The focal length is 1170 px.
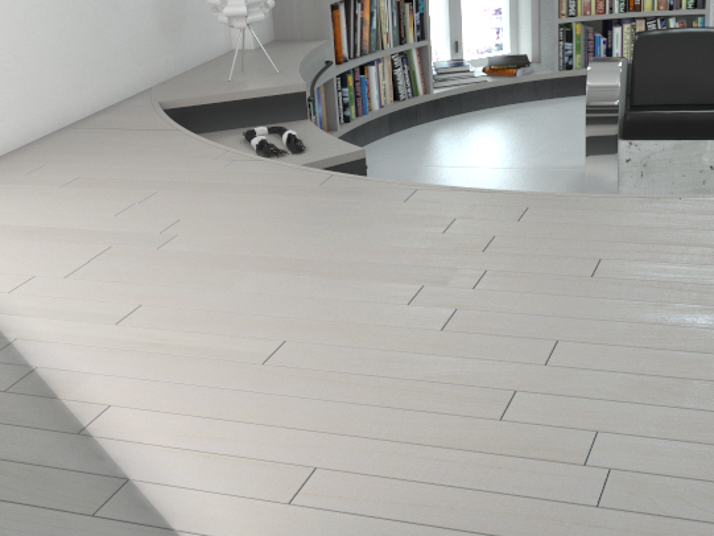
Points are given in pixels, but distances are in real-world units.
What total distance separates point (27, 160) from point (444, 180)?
244 cm

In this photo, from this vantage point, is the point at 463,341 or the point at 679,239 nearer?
the point at 463,341

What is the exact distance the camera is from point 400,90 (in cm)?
725

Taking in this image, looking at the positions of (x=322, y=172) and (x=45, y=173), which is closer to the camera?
(x=322, y=172)

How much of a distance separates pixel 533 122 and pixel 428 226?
3955 mm

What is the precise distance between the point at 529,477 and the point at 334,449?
1.26 ft

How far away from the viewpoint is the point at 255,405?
2457 millimetres

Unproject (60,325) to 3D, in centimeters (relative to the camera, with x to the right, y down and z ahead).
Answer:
(-76, 15, 295)

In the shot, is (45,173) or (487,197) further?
(45,173)

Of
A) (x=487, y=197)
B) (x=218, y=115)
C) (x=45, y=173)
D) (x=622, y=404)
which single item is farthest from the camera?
(x=218, y=115)

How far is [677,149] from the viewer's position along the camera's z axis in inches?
216

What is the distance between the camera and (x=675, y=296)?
9.32ft

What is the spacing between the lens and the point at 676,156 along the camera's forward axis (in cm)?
550

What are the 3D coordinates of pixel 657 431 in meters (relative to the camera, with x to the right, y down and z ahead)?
(0.57, 0.31, 2.25)

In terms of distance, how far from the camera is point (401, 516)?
2.03 m

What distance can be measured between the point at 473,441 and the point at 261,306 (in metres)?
0.88

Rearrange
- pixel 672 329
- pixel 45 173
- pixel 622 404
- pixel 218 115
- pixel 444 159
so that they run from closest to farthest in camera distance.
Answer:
pixel 622 404, pixel 672 329, pixel 45 173, pixel 218 115, pixel 444 159

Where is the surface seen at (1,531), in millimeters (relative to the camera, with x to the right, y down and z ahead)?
(-639, 474, 2067)

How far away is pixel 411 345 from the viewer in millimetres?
2686

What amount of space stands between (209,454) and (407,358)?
0.56 meters

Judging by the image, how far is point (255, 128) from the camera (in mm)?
5322

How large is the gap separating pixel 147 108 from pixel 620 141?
7.20 feet

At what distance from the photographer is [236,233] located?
3.53m
